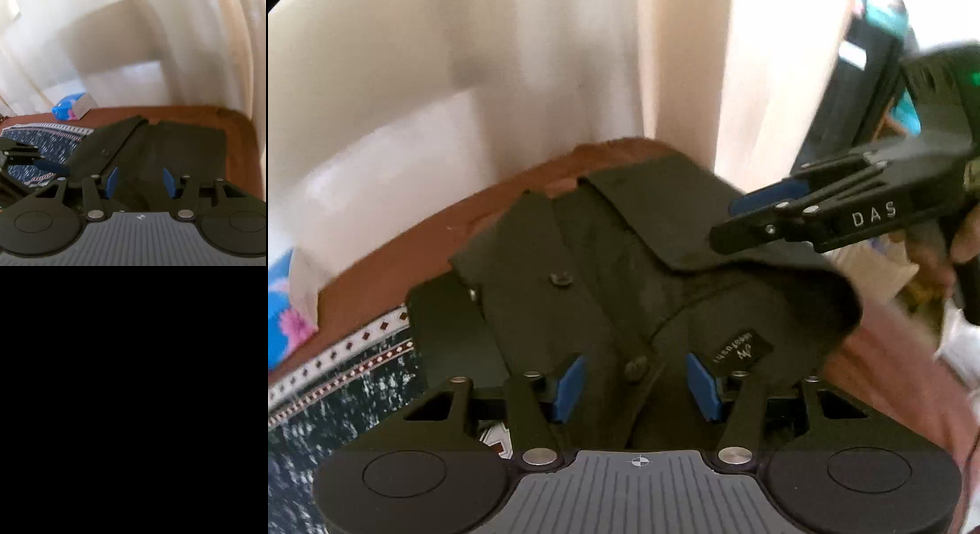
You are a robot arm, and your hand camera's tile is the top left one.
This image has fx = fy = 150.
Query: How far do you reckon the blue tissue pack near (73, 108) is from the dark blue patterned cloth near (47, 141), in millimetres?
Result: 150 millimeters
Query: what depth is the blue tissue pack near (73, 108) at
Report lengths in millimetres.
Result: 473 millimeters
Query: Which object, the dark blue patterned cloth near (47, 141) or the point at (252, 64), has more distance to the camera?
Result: The dark blue patterned cloth near (47, 141)
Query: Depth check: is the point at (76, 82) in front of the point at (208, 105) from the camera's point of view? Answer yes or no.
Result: No
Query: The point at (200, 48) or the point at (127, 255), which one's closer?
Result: The point at (127, 255)
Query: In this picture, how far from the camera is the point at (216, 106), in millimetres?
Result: 360 millimeters
